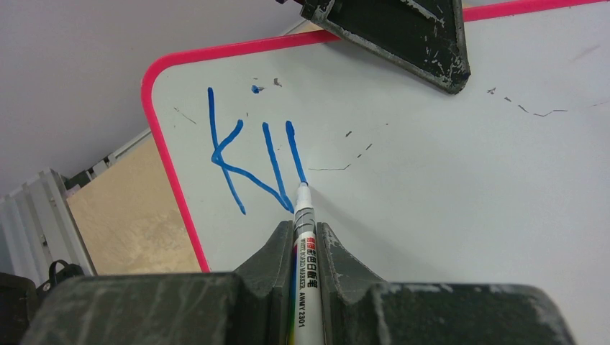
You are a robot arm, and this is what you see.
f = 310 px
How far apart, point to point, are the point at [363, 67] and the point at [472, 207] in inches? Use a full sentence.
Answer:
The point at [363, 67] and the point at [472, 207] are 4.0 inches apart.
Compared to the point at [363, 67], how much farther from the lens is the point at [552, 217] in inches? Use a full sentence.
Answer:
From the viewpoint, the point at [552, 217] is farther than the point at [363, 67] by approximately 1.0 inches.
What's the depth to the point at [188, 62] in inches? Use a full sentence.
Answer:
The distance from the camera to the point at [188, 62] is 6.2 inches.
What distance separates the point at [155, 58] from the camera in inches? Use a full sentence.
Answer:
From the viewpoint of this photo, the point at [155, 58] is 20.0 inches away.
